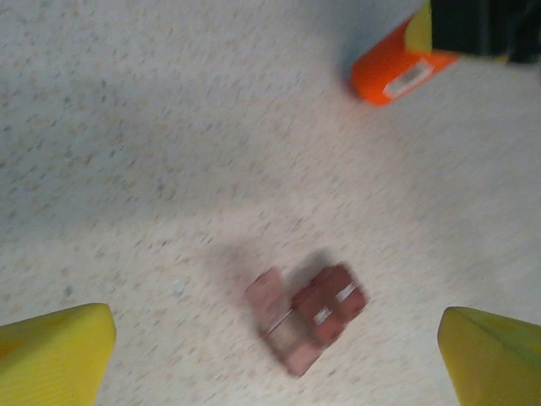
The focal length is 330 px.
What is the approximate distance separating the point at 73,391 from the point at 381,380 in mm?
261

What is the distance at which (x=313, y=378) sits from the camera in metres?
0.25

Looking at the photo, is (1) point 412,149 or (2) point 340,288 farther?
(1) point 412,149

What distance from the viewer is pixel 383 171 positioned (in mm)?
331

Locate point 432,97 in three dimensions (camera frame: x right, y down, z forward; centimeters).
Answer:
(19.7, -12.7, 39.7)

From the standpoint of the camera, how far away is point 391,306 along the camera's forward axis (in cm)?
29.4

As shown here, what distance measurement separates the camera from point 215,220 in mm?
244

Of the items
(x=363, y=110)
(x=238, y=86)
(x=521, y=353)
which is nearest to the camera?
(x=521, y=353)

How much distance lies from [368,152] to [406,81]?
7.3 centimetres

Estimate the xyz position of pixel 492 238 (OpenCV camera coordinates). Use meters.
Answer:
(0.259, 0.043, 0.381)

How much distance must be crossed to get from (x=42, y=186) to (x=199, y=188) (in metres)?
0.10

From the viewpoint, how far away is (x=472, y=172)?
1.297ft

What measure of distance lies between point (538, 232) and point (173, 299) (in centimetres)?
46.6

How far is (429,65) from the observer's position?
0.27 metres

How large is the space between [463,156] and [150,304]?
1.251 feet

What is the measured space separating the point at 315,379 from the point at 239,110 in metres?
0.22

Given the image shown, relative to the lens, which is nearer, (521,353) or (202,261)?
(521,353)

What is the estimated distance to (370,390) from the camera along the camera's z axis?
26.5 centimetres

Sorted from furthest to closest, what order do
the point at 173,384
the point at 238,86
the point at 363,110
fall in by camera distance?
the point at 363,110, the point at 238,86, the point at 173,384

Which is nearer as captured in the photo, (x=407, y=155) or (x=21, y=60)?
(x=21, y=60)

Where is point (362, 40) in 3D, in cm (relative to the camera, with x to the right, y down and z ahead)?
(10.3, -18.1, 36.6)

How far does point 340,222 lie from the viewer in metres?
0.29

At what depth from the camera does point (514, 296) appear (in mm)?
372
